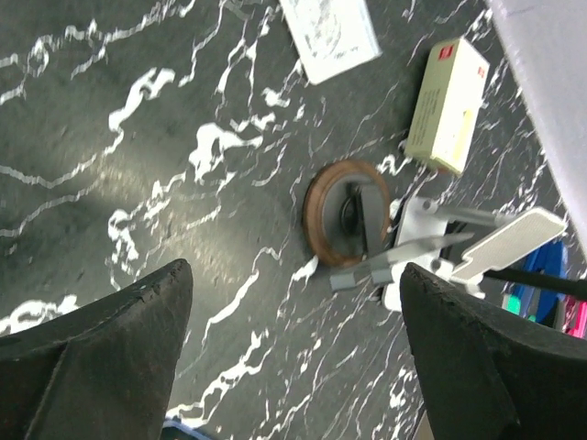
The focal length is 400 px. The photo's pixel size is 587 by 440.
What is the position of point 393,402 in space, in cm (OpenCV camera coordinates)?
(10.3, 18.9, 40.3)

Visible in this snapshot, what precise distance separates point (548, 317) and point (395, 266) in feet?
0.829

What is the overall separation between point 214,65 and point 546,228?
10.96 inches

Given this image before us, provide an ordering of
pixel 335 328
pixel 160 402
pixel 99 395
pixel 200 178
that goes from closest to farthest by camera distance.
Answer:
pixel 99 395, pixel 160 402, pixel 200 178, pixel 335 328

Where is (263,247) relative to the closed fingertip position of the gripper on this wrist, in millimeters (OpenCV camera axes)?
(-23, 2, 153)

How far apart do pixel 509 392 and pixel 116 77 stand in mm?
247

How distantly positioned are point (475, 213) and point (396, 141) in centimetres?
9.6

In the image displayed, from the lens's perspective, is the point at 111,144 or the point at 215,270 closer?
the point at 111,144

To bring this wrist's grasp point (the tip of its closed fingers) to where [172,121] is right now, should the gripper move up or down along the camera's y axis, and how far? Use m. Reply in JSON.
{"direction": "up", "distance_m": 0.082}

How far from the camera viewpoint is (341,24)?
0.316m

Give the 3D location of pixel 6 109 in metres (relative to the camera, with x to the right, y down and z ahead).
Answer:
(-0.150, -0.058, 0.208)

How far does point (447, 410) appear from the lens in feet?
0.332

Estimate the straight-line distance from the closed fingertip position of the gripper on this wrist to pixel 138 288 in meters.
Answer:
0.058

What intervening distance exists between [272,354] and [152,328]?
0.721ft

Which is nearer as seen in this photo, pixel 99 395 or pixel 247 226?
pixel 99 395

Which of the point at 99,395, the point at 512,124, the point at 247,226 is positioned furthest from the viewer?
the point at 512,124

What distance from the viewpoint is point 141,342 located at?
10.3 centimetres

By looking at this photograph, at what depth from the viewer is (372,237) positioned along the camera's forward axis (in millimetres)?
331

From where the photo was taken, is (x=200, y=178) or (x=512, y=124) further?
(x=512, y=124)

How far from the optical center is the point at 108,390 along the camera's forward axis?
8.6 centimetres

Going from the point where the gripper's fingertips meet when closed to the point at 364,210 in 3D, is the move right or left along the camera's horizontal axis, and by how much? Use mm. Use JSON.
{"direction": "right", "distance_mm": 58}

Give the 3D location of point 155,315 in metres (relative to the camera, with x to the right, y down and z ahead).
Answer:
(-0.039, 0.027, 0.113)

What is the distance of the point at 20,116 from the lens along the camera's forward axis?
0.212m

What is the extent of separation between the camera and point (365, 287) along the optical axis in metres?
0.366

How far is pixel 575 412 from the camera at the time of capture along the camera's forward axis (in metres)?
0.055

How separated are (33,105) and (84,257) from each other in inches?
3.45

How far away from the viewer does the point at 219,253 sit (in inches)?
11.12
